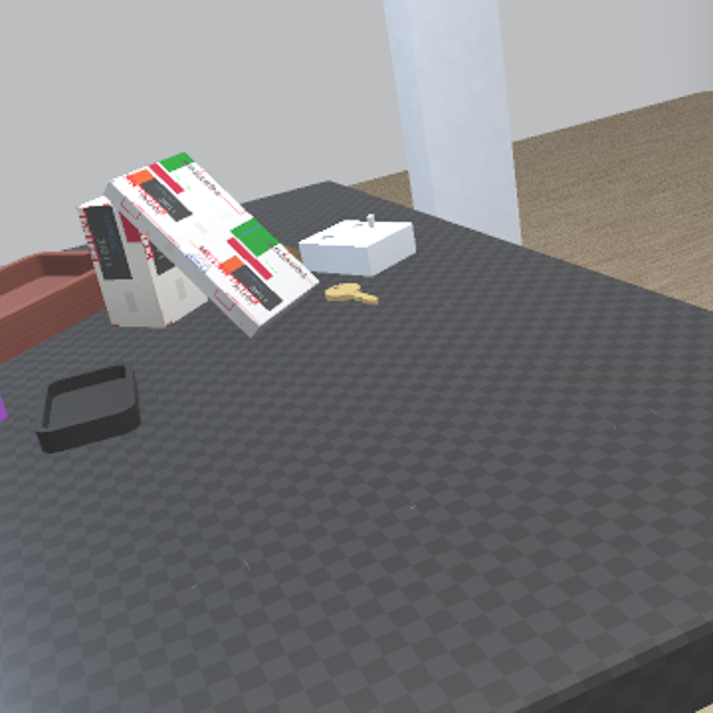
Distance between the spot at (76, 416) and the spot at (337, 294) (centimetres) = 18.5
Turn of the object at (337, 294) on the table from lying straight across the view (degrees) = 38
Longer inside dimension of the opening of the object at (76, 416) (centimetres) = 6.4
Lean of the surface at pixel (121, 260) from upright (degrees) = 0
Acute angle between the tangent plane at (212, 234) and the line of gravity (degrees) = 42
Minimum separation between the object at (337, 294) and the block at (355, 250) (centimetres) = 2.3
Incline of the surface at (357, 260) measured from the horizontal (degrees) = 90
